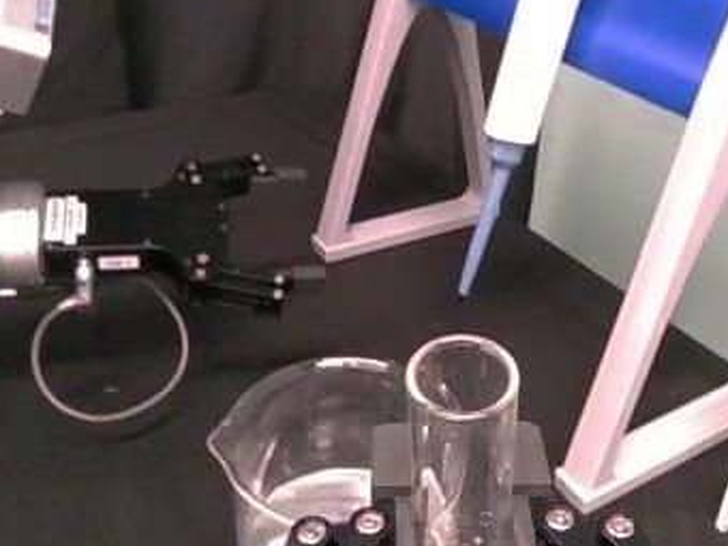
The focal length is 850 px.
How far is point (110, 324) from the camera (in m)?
0.560
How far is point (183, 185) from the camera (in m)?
0.486
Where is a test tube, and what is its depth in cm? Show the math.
Location: (463, 377)
Edges: (414, 477), (512, 477)
Size in pixels = 512 - 414 = 98 px
Real size: about 1.6 cm
Distance from the camera = focal length * real size / size in pixels = 850 * 1.6 / 98 = 13.9 cm
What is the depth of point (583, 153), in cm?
104.1
